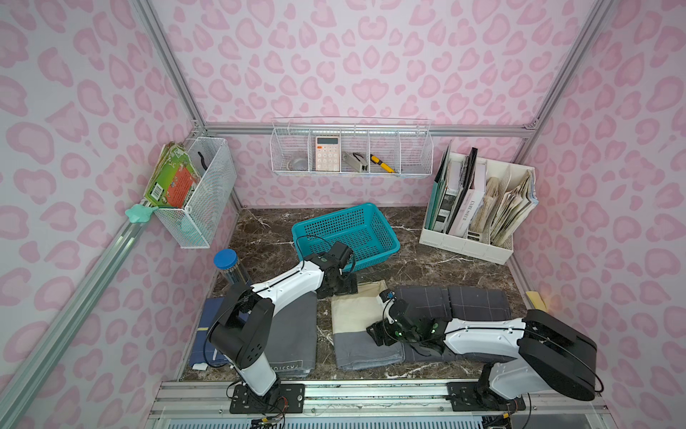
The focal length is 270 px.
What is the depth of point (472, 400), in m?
0.738
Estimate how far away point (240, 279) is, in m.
0.878
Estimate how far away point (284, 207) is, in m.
1.259
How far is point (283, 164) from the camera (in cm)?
101.6
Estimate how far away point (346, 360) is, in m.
0.797
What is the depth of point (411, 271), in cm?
101.7
